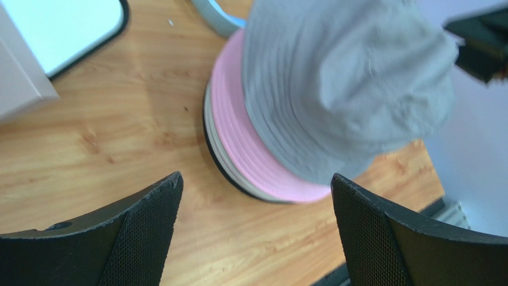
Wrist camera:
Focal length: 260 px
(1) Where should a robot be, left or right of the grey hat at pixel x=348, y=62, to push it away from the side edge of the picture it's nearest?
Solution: right
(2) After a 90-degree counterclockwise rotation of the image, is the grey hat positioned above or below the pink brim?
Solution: above
